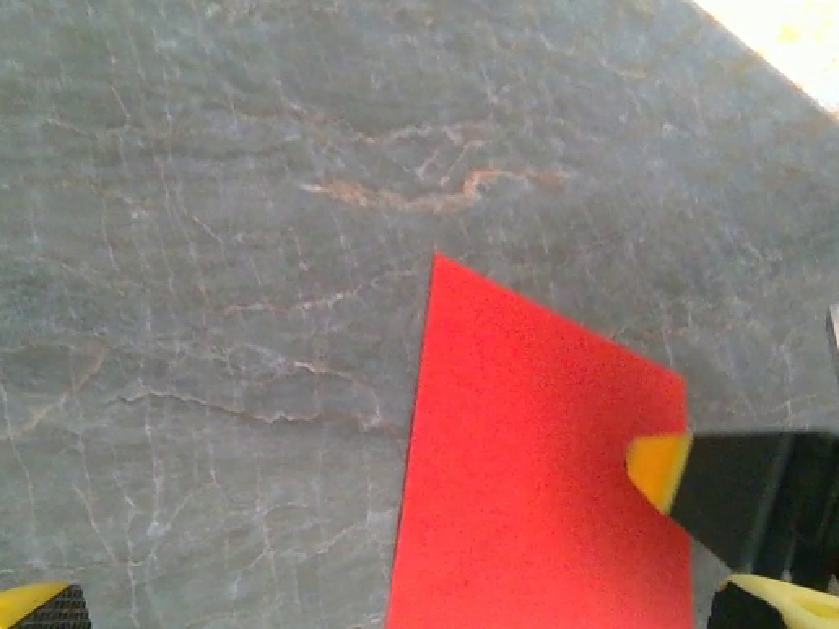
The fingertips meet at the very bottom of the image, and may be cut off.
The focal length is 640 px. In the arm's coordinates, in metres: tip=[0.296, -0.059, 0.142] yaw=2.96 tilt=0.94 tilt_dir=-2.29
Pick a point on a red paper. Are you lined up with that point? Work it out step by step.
Red paper: pixel (542, 598)
Where the gripper would land if it went straight down: (152, 598)
Offset right in the picture: about 0.168 m
Offset up in the picture: about -0.003 m
Picture right, in the arm's axes = (cos(yaw), sin(yaw)) = (cos(2.96), sin(2.96)) = (-0.984, 0.181)
Picture up, in the arm's axes = (-sin(yaw), cos(yaw)) = (-0.181, -0.984)
Move = offset right * picture right + offset up * picture up = 0.168 * (-0.984, 0.181) + (-0.003) * (-0.181, -0.984) = (-0.165, 0.033) m
Target = tip + move = (0.296, -0.059) + (-0.165, 0.033) = (0.131, -0.026) m
Distance to move = sqrt((-0.165)^2 + 0.033^2) = 0.168 m
Lined up (within 0.02 m)? 0.168 >= 0.02, so no
